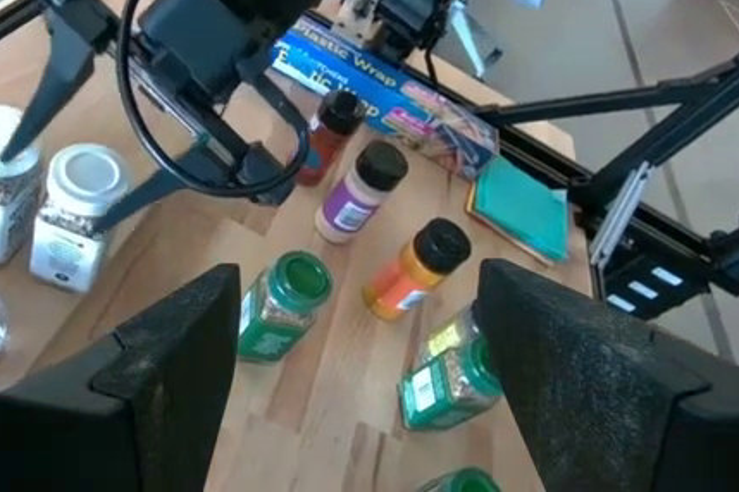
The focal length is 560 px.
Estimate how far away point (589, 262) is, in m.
0.749
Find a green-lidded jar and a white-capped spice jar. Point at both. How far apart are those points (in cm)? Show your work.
Green-lidded jar: pixel (290, 291), depth ≈ 37.9 cm
White-capped spice jar: pixel (86, 171), depth ≈ 32.0 cm
Gap in the image plane ≈ 14.0 cm
Depth gap = 37.9 − 32.0 = 5.9 cm
Straight-line distance = √(gap in the image plane² + depth gap²) = √(14.0² + 5.9²) = 15.2 cm
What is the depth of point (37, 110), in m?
0.284
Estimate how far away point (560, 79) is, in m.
3.021
